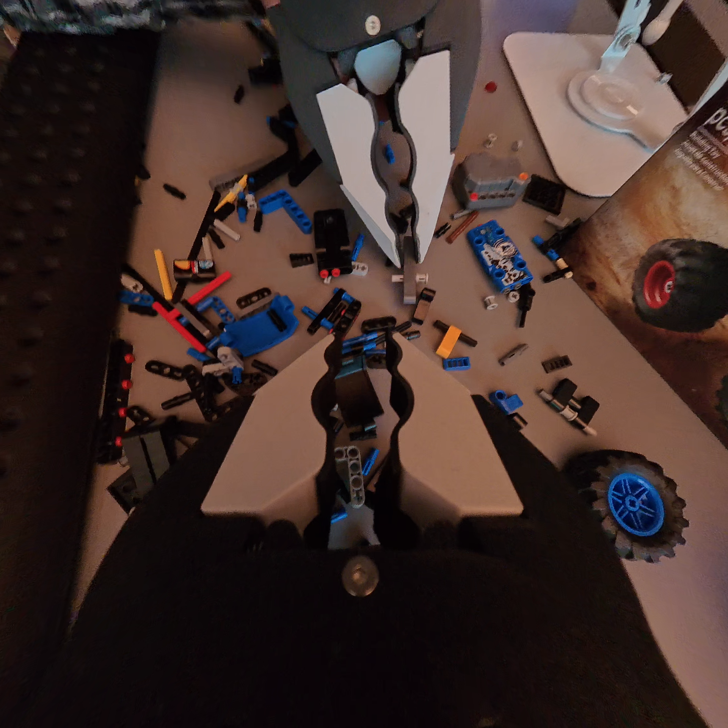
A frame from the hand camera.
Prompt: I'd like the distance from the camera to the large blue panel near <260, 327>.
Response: The camera is 19.6 centimetres from the large blue panel near <260, 327>.

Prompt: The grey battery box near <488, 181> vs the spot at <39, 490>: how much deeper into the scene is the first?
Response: 8.6 centimetres more distance.

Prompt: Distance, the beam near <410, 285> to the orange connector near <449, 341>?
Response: Estimated: 4.5 centimetres.

